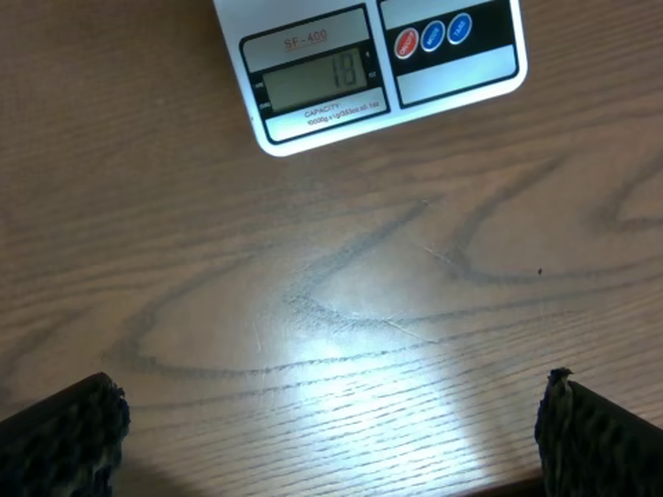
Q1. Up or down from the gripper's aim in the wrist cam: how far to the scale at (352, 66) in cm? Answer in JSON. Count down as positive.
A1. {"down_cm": -5.5}

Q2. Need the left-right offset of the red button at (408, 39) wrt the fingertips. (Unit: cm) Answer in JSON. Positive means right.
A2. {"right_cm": 3.8}

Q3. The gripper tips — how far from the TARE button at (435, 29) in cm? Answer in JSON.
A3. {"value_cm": 20.8}

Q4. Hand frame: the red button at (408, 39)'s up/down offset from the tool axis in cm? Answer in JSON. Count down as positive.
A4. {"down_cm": -6.8}

